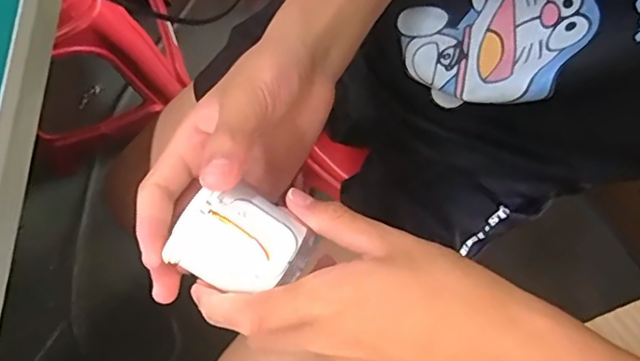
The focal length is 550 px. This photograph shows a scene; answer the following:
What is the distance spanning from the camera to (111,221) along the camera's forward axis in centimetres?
110.2

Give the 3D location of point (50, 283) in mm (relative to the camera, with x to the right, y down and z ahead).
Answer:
(-511, 195, 1040)

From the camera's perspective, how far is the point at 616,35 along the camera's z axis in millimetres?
332

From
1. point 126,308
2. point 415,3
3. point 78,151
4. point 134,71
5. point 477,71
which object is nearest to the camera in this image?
point 477,71

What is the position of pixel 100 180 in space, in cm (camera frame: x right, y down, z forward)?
(-43.2, 0.1, 107.6)

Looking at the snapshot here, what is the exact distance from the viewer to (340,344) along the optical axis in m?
0.263

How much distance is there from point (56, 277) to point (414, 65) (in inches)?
34.33

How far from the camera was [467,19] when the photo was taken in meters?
0.452

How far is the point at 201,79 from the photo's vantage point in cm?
64.3

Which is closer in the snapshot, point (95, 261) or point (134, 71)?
point (134, 71)

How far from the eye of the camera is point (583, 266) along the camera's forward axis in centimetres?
100.7

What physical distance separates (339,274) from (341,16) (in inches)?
7.19

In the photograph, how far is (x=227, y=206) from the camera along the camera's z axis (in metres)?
0.272

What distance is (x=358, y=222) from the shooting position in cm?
28.4

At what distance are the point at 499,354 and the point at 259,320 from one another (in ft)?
0.359

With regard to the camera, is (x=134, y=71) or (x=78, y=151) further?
(x=78, y=151)

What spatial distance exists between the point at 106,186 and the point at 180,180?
84.8 cm

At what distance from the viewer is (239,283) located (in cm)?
27.1

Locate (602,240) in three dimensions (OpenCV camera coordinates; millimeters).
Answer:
(520, 110, 1009)

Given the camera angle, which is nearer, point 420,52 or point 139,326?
point 420,52

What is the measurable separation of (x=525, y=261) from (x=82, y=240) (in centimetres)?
85.6

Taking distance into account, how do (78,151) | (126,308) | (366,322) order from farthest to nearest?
(126,308)
(78,151)
(366,322)

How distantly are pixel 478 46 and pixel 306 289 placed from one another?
26.9 centimetres
